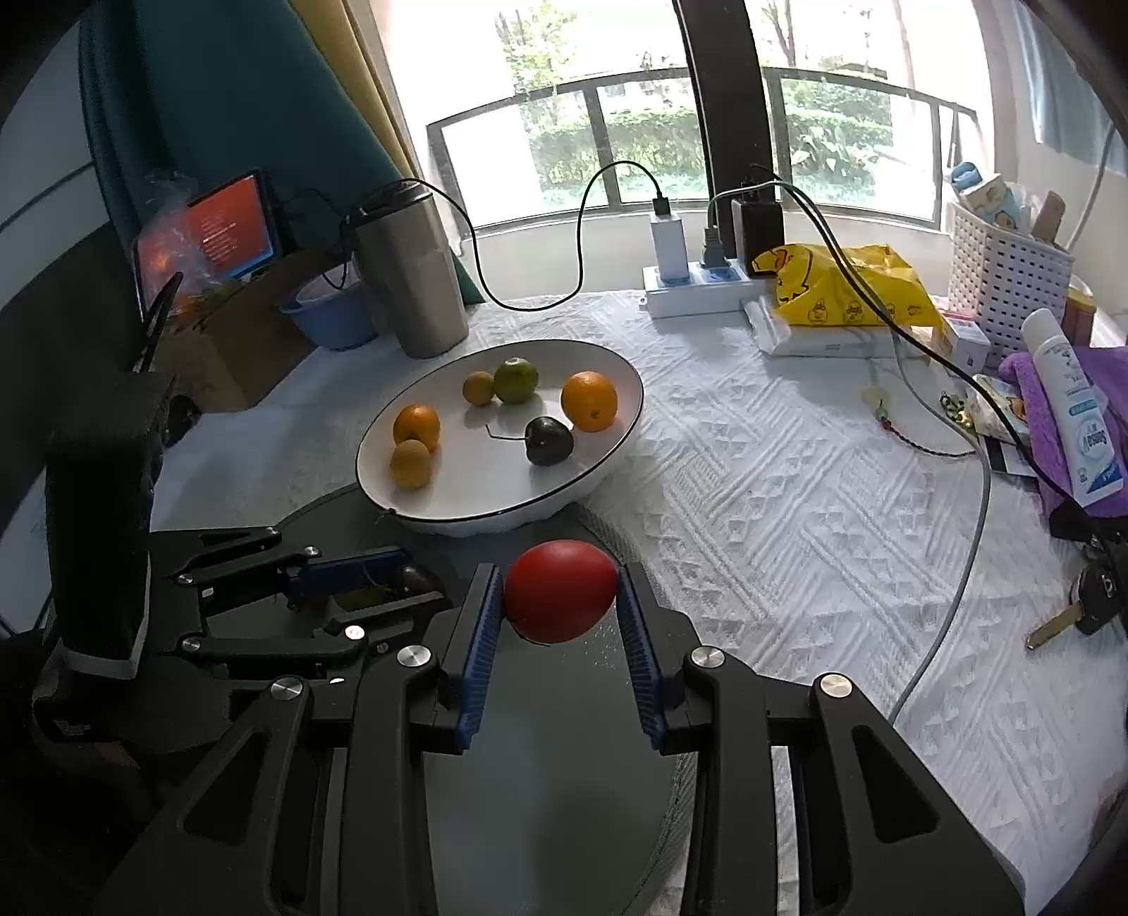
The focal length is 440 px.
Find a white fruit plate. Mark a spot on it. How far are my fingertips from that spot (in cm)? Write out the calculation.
Where the fingertips would meet: pixel (561, 579), depth ≈ 12.9 cm
White fruit plate: pixel (483, 485), depth ≈ 24.4 cm
Ahead = object depth − fingertip depth = 24.4 − 12.9 = 11.5 cm
Right of the fingertips ≈ -4.3 cm
Down from the fingertips ≈ -2.2 cm
Straight-line distance = √(ahead² + right² + down²) = √(11.5² + (-4.3)² + (-2.2)²) = 12.5 cm
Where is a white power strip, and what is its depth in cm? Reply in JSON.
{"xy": [726, 287], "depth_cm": 33.4}
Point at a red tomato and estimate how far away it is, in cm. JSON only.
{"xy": [562, 586], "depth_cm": 11.3}
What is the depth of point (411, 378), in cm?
38.5
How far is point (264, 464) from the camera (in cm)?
33.7
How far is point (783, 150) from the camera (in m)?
1.278
